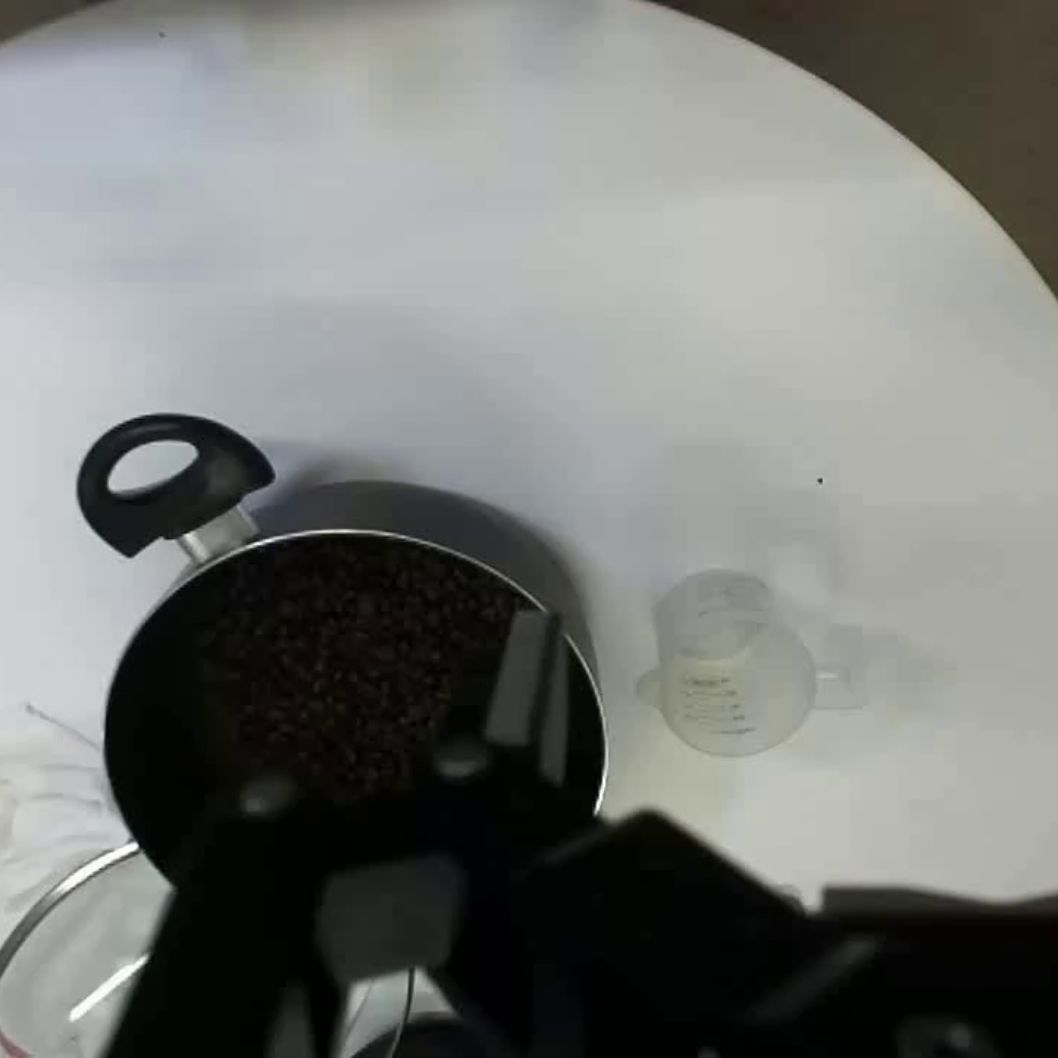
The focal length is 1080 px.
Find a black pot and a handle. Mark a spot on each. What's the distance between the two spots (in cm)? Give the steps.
Black pot: pixel (171, 754), depth ≈ 58.0 cm
Handle: pixel (144, 516), depth ≈ 47.7 cm
Offset in the image plane ≈ 13.1 cm
Depth offset = 58.0 - 47.7 = 10.3 cm
Straight-line distance = sqrt(offset in the image plane^2 + depth offset^2) = sqrt(13.1^2 + 10.3^2) = 16.7 cm
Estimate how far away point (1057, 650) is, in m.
0.672
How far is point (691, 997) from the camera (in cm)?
8.1
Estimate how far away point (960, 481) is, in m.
0.624
